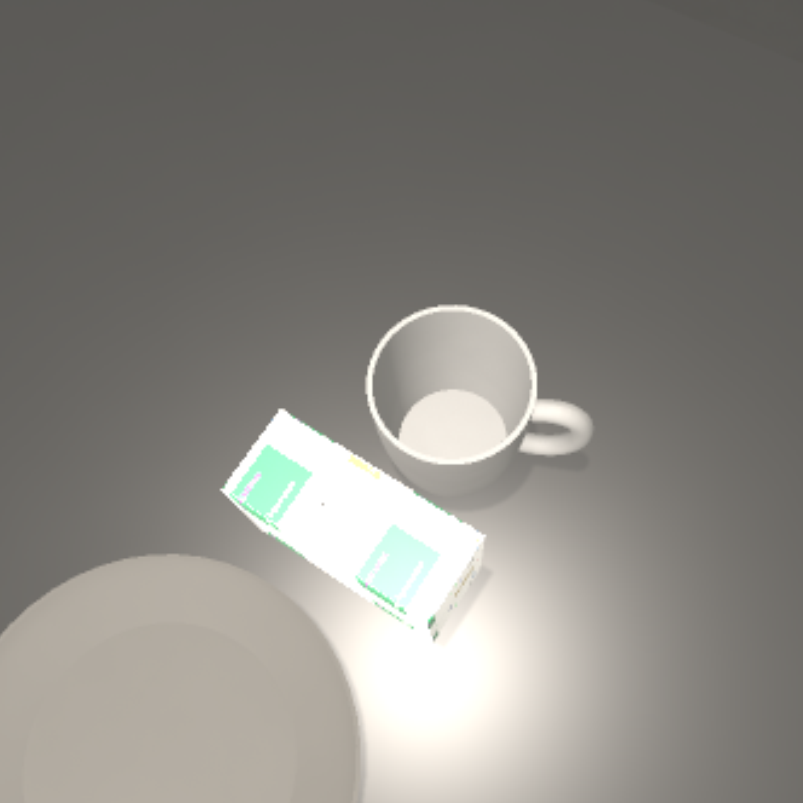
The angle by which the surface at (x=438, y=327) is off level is 89 degrees.
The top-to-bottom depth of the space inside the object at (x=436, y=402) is 3.0 inches.
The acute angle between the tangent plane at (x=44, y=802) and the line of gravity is 90 degrees.
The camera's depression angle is 69 degrees.
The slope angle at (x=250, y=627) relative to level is 21 degrees.
